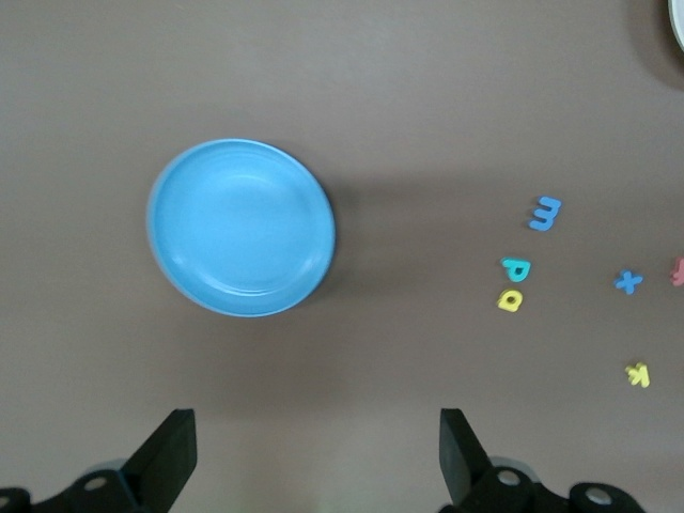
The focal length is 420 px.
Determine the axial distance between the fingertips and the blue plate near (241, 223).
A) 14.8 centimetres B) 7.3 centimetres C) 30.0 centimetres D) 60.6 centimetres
C) 30.0 centimetres
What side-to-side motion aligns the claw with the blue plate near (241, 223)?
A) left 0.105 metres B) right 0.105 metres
A) left 0.105 metres
